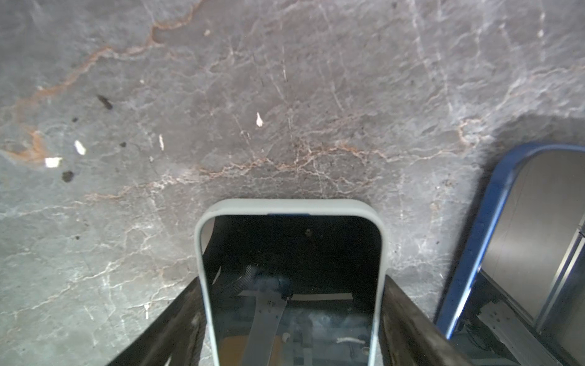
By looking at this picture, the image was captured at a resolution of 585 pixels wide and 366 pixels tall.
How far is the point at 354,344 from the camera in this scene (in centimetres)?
9.4

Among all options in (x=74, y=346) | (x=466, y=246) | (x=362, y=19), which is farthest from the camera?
(x=74, y=346)

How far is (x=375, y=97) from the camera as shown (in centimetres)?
7.4

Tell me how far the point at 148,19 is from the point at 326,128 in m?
0.070

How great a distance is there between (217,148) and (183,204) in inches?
1.11

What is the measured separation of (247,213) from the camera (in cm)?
7.9

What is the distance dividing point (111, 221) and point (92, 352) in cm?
7.9

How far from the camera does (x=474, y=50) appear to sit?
0.069 meters

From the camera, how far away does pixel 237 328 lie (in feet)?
0.305

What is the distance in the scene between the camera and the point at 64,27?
6.9 centimetres

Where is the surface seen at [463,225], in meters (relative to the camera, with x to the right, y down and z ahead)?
(0.072, 0.017, 0.089)

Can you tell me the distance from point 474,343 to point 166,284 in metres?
0.146

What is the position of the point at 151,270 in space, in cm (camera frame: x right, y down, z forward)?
(-6.6, 3.8, 9.9)

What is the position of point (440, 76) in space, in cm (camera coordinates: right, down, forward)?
(5.2, -3.5, 7.2)

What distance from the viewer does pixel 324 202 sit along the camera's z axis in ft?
0.272

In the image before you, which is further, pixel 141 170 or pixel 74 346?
pixel 74 346

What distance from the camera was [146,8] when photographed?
0.067m

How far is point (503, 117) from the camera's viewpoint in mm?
76

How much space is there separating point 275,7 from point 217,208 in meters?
0.069

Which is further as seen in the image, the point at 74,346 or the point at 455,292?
the point at 74,346

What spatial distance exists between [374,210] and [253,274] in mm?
56

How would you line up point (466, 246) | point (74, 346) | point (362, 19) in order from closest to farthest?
point (362, 19)
point (466, 246)
point (74, 346)

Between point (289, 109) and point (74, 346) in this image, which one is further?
point (74, 346)
